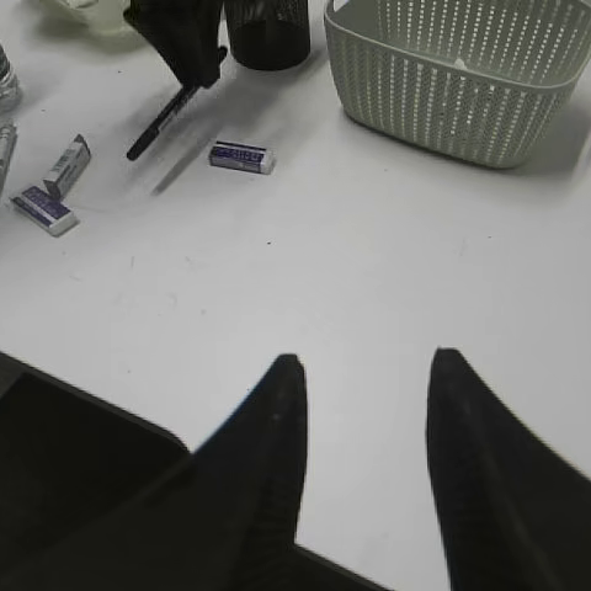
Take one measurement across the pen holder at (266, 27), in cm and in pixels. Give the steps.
Actual size ≈ 7.5 cm
Opposite edges: (228, 35), (309, 35)
Size in the image = 309 - 228 = 81 px
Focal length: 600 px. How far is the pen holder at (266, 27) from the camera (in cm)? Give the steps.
Depth = focal length * actual size / size in the image = 600 * 7.5 / 81 = 55.6 cm
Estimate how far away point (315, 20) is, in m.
0.62
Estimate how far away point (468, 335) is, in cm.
39.7
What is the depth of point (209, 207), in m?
0.46
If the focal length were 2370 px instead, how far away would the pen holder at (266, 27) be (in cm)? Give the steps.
Depth = focal length * actual size / size in the image = 2370 * 7.5 / 81 = 219.4 cm
